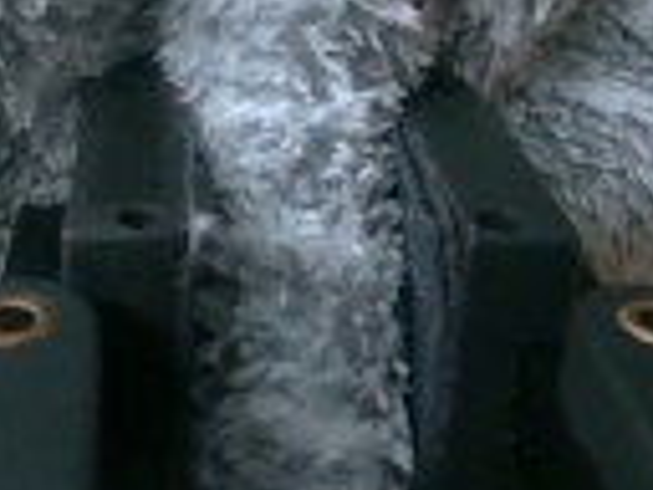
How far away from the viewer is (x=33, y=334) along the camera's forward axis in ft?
0.24

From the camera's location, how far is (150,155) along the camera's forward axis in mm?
85

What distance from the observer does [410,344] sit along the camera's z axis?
0.09 m

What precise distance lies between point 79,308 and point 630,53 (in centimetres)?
7.1

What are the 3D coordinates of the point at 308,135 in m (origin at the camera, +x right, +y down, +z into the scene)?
(-0.002, -0.009, 0.092)

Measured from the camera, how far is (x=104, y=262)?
7.7 cm

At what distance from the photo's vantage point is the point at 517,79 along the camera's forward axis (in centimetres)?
11.5

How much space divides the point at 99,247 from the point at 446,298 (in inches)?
1.01

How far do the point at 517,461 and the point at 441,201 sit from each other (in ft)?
0.07

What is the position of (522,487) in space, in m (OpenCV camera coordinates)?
(0.014, 0.017, 0.087)

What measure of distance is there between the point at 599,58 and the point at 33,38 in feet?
0.20

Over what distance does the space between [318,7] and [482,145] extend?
0.058 feet

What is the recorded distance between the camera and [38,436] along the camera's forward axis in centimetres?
6.3

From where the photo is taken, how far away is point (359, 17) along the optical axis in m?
0.09

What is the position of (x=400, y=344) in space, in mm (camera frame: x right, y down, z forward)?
(6, 8, 91)

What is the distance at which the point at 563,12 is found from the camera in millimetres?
110

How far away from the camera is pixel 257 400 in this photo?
9.0 cm
